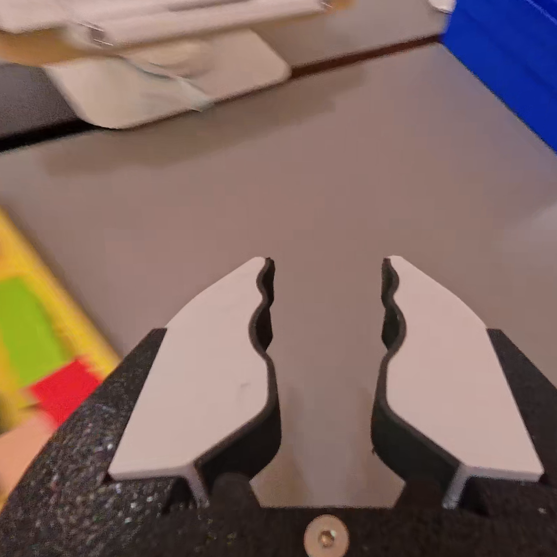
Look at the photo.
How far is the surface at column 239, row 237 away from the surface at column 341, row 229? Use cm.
Around 9.3 centimetres
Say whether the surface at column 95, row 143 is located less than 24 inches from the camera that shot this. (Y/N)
Y
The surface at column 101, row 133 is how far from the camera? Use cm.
Around 36.8 centimetres
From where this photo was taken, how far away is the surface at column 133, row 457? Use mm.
Around 66 millimetres
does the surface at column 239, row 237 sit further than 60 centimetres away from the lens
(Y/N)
N
